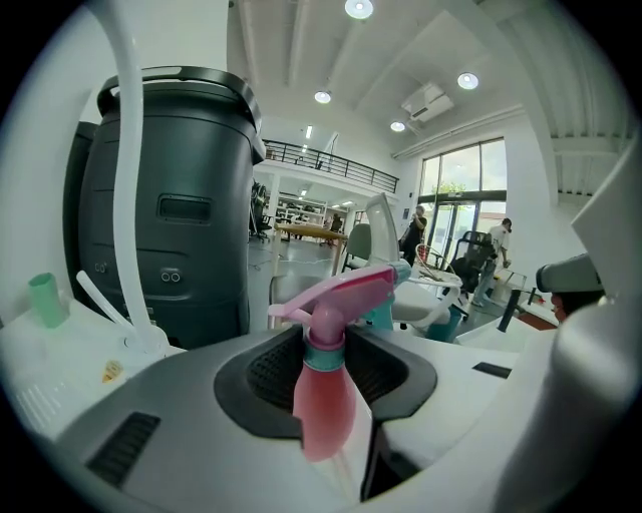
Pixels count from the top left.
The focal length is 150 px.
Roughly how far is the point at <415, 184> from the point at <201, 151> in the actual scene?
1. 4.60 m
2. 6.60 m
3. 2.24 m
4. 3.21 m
2
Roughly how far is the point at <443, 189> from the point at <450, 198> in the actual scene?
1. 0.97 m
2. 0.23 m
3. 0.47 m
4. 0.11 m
3
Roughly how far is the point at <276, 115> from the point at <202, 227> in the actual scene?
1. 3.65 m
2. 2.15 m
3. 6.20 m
3
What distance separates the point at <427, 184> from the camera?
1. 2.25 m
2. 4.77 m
2
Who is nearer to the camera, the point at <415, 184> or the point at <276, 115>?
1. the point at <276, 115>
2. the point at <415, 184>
1
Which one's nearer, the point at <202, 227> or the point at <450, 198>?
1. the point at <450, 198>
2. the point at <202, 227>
2
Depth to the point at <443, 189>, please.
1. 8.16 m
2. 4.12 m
2
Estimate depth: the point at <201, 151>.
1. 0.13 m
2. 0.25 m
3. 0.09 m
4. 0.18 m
2
